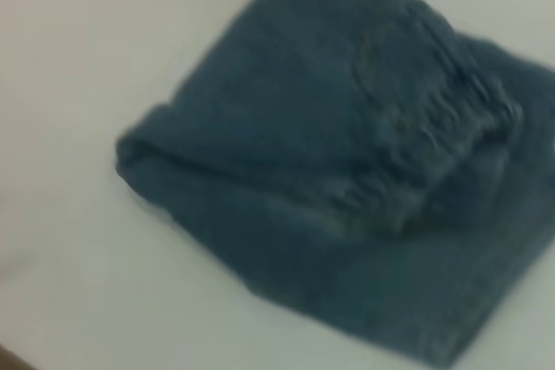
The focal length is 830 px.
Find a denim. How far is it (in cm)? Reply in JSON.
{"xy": [354, 149], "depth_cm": 54.6}
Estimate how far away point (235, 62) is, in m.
0.613
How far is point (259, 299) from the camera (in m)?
0.541
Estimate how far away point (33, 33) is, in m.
0.668
